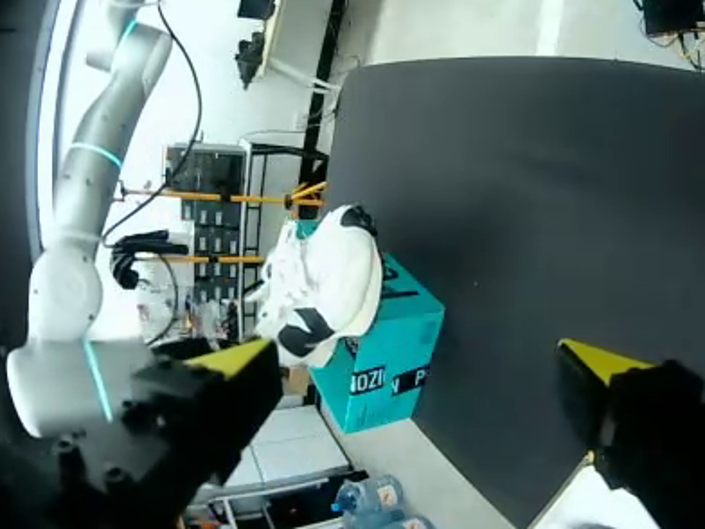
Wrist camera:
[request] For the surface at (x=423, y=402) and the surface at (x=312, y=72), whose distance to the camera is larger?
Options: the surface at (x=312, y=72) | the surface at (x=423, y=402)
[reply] the surface at (x=312, y=72)
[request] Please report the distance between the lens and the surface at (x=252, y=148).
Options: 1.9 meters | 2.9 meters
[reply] 2.9 meters
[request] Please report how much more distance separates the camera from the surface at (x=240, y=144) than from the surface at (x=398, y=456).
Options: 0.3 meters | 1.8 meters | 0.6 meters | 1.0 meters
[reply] 0.6 meters
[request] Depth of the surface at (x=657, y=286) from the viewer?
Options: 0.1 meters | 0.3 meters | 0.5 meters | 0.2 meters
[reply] 0.3 meters
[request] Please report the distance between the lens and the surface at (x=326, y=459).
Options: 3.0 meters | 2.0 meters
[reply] 3.0 meters
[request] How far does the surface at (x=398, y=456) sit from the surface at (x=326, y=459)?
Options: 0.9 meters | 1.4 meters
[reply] 0.9 meters
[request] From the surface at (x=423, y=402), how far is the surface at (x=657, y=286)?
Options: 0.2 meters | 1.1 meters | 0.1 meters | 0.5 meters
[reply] 0.5 meters
